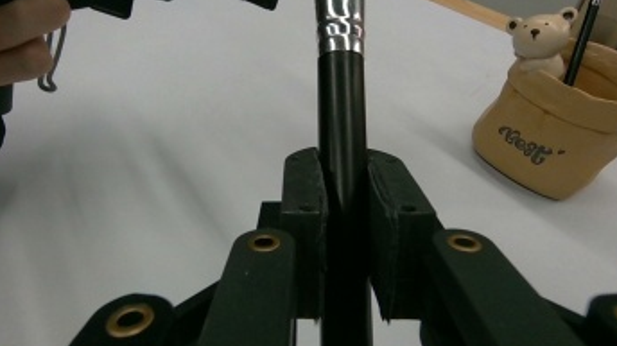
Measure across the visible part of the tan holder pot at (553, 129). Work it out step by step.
Real size ≈ 9.8 cm
Edges: (514, 180), (611, 51)
Size in the image = sqrt((611 - 514)^2 + (180 - 51)^2) = 161 px
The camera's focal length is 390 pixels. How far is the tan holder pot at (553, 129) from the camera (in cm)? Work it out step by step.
Distance from the camera = focal length * real size / size in the image = 390 * 9.8 / 161 = 23.7 cm
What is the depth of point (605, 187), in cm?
26.1
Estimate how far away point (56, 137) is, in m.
0.284
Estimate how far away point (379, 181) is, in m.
0.080
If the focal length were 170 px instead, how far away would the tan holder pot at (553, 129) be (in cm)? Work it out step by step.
Distance from the camera = focal length * real size / size in the image = 170 * 9.8 / 161 = 10.3 cm
